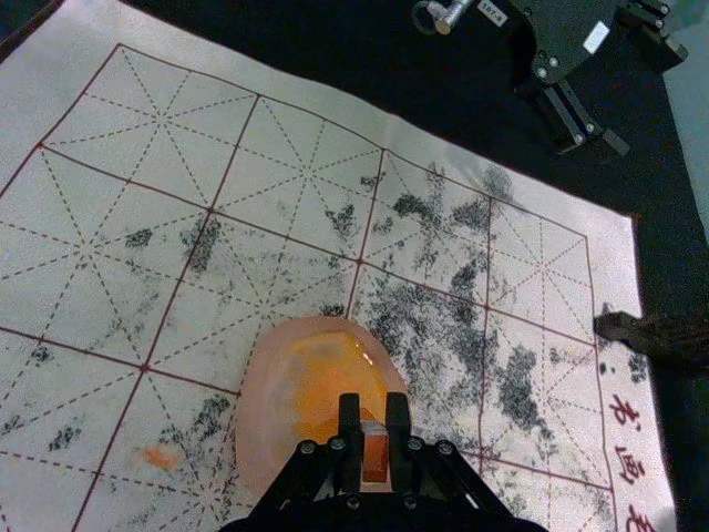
the point at (552, 121) distance from viewpoint = 24.9 cm
more distant of the point at (475, 152) / the small orange-ended block at (374, 457) = The point at (475, 152)
sensor-to-point at (348, 75) distance = 35.2 cm
camera depth of the point at (424, 237) = 31.6 cm
estimated 3D distance, the point at (348, 75) to the point at (552, 121) = 17.2 cm
the point at (111, 310) z distance from camera = 22.5 cm
distance from camera to the point at (104, 317) = 22.3 cm
